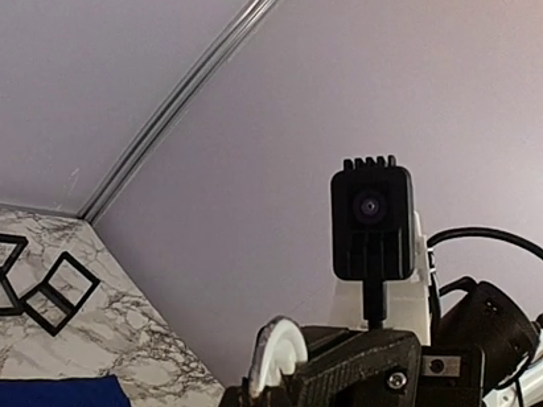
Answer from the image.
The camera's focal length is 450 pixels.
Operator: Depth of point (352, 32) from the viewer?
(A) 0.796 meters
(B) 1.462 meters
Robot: A
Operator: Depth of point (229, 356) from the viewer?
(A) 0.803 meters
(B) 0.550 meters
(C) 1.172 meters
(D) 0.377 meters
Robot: A
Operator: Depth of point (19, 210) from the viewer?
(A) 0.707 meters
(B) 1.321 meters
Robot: A
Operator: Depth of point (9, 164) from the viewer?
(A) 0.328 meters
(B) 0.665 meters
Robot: B
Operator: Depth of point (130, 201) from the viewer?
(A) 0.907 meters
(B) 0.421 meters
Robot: A
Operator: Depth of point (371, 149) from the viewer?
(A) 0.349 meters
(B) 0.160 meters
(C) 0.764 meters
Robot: C
